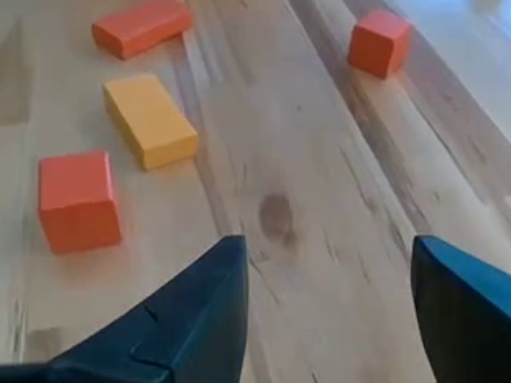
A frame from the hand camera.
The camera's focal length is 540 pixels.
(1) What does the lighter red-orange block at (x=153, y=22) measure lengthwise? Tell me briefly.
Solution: The estimated length of the lighter red-orange block at (x=153, y=22) is 0.064 m.
